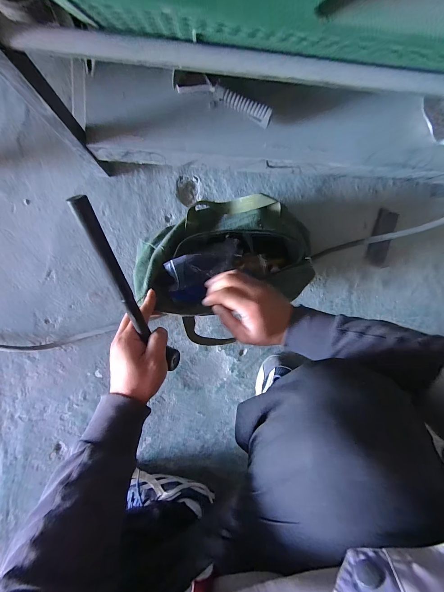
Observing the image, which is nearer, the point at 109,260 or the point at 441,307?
the point at 109,260

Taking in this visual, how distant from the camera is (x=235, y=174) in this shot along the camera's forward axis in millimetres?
542

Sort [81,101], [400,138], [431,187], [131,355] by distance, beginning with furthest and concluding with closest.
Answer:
[431,187]
[400,138]
[81,101]
[131,355]

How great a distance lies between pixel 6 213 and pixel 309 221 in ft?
2.071

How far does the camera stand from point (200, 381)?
0.574m

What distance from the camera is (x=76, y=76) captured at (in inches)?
15.30

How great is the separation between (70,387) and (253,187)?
58.8 centimetres

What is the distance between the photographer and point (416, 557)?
150 millimetres

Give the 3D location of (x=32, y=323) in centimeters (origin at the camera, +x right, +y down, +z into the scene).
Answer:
(-39.7, 5.8, 52.5)

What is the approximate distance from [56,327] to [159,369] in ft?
1.115

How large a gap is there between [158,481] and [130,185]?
62.1 centimetres

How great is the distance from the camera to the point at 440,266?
60.0 cm

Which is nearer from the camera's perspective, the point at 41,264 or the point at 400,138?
the point at 400,138

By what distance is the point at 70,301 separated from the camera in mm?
530

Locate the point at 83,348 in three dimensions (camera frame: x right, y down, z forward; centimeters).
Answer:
(-29.8, 11.4, 53.8)

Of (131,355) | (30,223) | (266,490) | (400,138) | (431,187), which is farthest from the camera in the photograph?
(431,187)

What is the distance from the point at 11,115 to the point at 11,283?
0.325 m

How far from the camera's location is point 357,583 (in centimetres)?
14.6

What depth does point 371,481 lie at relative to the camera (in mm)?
166

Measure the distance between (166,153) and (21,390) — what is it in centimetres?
56.6

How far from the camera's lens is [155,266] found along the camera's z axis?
1.318 feet

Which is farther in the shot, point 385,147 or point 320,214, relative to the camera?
point 320,214

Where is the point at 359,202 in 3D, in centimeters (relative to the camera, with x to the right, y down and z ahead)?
(31.6, -21.4, 57.6)
